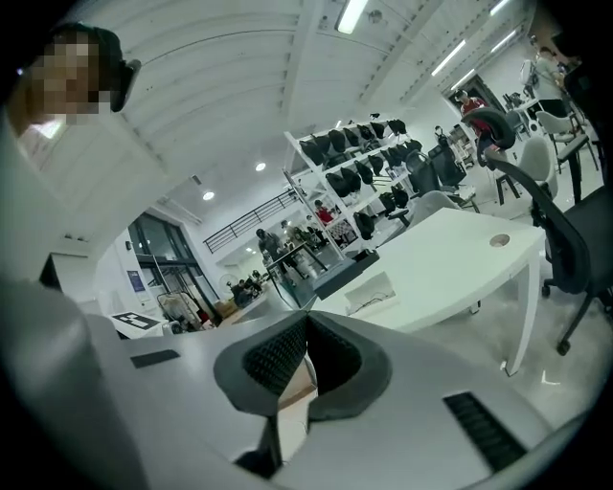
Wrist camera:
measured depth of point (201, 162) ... 63.6 in
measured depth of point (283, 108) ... 67.5 in
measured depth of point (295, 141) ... 48.6 in
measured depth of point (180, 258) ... 162.1 in
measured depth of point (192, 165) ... 60.6 in
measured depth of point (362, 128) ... 56.9 in
